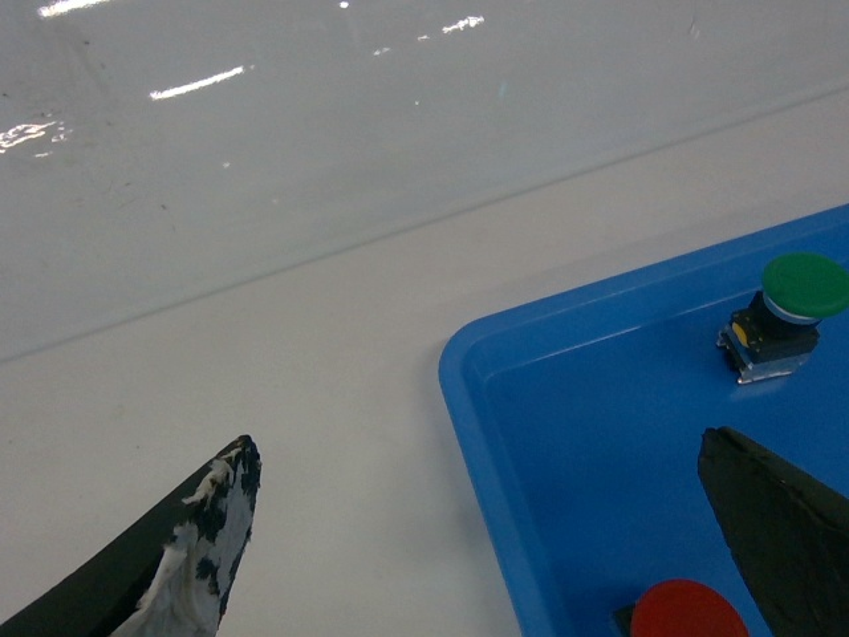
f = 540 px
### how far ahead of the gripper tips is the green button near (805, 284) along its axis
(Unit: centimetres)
About 15.2 cm

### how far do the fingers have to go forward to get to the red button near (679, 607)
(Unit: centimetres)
About 3.6 cm

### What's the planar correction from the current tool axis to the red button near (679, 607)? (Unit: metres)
Right: 0.077 m / down: 0.107 m

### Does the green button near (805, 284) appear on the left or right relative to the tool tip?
Right

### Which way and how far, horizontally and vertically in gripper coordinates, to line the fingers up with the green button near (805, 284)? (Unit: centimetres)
Right: 16.7 cm / down: 3.7 cm

